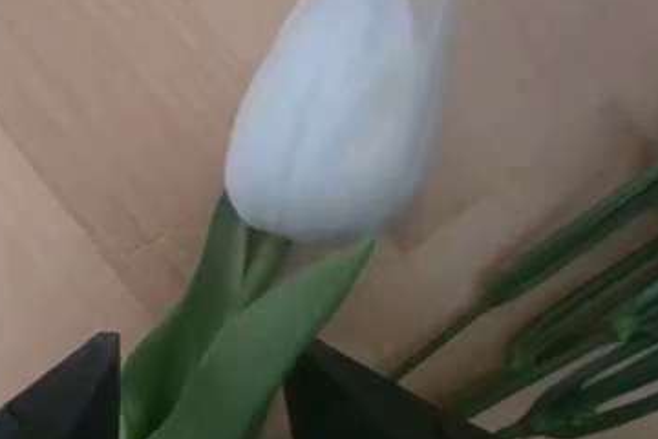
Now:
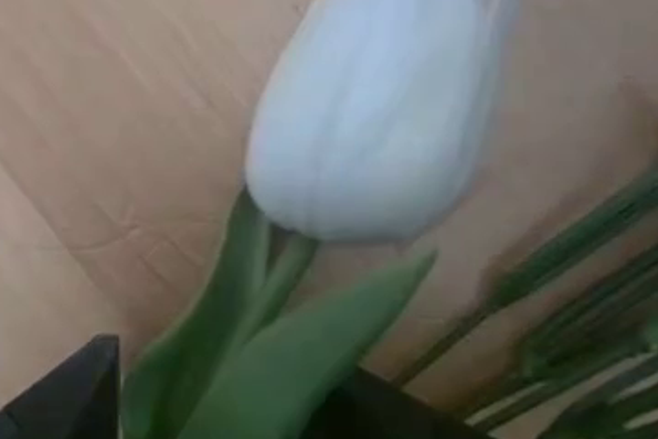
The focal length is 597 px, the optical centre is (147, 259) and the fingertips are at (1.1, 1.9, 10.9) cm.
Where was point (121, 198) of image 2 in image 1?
[148, 207]
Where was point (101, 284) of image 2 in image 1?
[130, 284]
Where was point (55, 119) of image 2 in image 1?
[88, 135]
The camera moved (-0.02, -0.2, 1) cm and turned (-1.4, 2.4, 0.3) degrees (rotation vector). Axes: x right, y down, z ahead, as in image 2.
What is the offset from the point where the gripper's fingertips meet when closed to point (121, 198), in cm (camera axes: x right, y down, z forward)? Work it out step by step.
In image 1: (148, 207)
Lens distortion: small
With the camera's turn undone = (148, 207) rotated by (1.4, -2.4, -0.3) degrees = (123, 192)
Disparity in y = 192 − 198 = -6 px, too small to triangulate
Estimated depth ≈ 9.8 cm
Right of the camera = (x − centre x) × depth / focal length = (121 − 147) × 9.8 / 597 = -0.4 cm
Down from the camera = (y − centre y) × depth / focal length = (198 − 259) × 9.8 / 597 = -1.0 cm
Offset = (right, down, depth) − fingertips = (-0.4, -1.0, 9.8) − (1.1, 1.9, 10.9) = (-1.5, -2.9, -1.1) cm
Would closing now pinch that exact spot? no
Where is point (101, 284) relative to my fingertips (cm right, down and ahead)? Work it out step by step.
In image 1: (130, 284)
Lens distortion: small
With the camera's turn undone = (130, 284) rotated by (1.4, -2.4, -0.3) degrees = (105, 270)
Disparity in y = 270 − 284 = -14 px
Pixels from centre = 270 − 259 = 11 px
Depth = (focal length × move down − pixels from centre × move ahead) / disparity = (597 × (-0.2) − 11 × 1) / (-14) = (-119.4 − 11) / (-14) = -130.4 / (-14) = 9.3 cm
Right of the camera = (x − centre x) × depth / focal length = (101 − 147) × 9.3 / 597 = -0.7 cm
Down from the camera = (y − centre y) × depth / focal length = (284 − 259) × 9.3 / 597 = 0.4 cm
Offset = (right, down, depth) − fingertips = (-0.7, 0.4, 9.3) − (1.1, 1.9, 10.9) = (-1.8, -1.5, -1.6) cm
Would closing now pinch that exact spot? no
